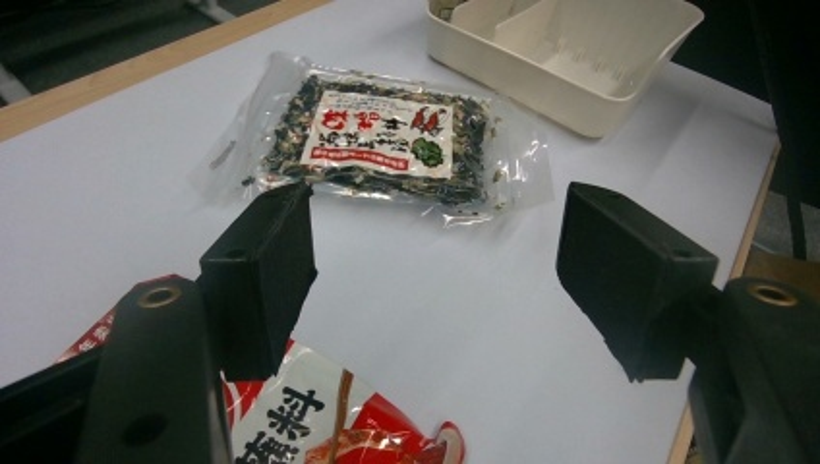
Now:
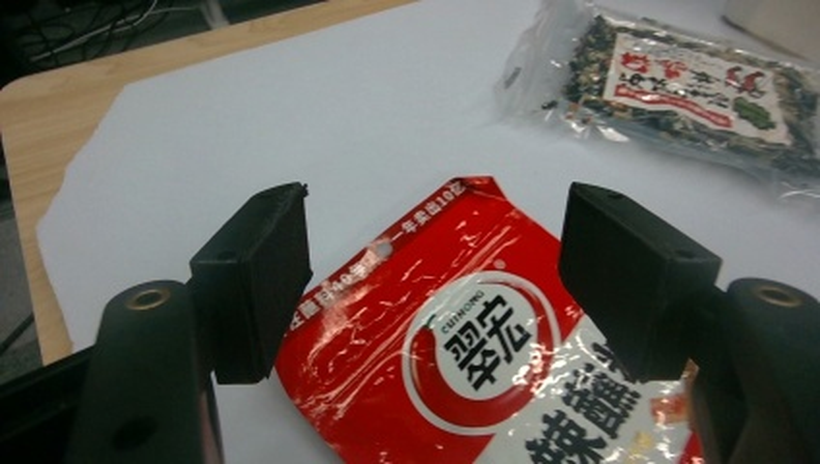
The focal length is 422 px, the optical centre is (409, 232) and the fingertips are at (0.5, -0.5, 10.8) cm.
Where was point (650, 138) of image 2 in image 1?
[341, 193]
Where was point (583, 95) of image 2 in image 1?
[283, 163]
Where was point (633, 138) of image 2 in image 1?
[328, 195]
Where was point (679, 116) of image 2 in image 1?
[361, 170]
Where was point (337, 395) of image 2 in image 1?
out of view
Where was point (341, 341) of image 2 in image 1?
out of view
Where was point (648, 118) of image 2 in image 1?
[336, 177]
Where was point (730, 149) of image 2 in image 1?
[403, 192]
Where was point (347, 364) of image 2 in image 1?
out of view
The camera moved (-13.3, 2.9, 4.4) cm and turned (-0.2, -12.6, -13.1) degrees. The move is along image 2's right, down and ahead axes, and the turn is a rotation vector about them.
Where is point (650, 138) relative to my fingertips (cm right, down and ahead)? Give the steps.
Match in image 1: (341, 193)
Lens distortion: small
Corrected for the turn = (341, 193) rotated by (0.2, 12.6, 13.1) degrees = (444, 188)
Parallax in x = 444 - 650 = -206 px
Pixels from centre = 444 - 409 = 35 px
Depth = (focal length · move right - pixels from centre · move ahead) / parallax = (422 · (-13.3) - 35 · 4.4) / (-206) = (-5612.6 - 154) / (-206) = -5766.6 / (-206) = 28.0 cm
Right of the camera ≈ 16.2 cm
Down from the camera ≈ -6.3 cm
From the fingertips = (right, down, depth) - fingertips = (16.2, -6.3, 28.0) - (0.5, -0.5, 10.8) = (15.7, -5.8, 17.2) cm
If I closed now, would that point be between the fingertips? no
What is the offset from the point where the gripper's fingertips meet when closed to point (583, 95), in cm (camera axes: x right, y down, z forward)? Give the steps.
Match in image 1: (283, 163)
Lens distortion: small
Corrected for the turn = (283, 163) rotated by (0.2, 12.6, 13.1) degrees = (397, 148)
Parallax in x = 397 - 583 = -186 px
Pixels from centre = 397 - 409 = -12 px
Depth = (focal length · move right - pixels from centre · move ahead) / parallax = (422 · (-13.3) - (-12) · 4.4) / (-186) = (-5612.6 - (-52.8)) / (-186) = -5559.8 / (-186) = 29.9 cm
Right of the camera = (x - centre x) · depth / focal length = (583 - 409) · 29.9 / 422 = 12.3 cm
Down from the camera = (y - centre y) · depth / focal length = (95 - 232) · 29.9 / 422 = -9.7 cm
From the fingertips = (right, down, depth) - fingertips = (12.3, -9.7, 29.9) - (0.5, -0.5, 10.8) = (11.8, -9.2, 19.1) cm
If I closed now, would that point be between the fingertips? no
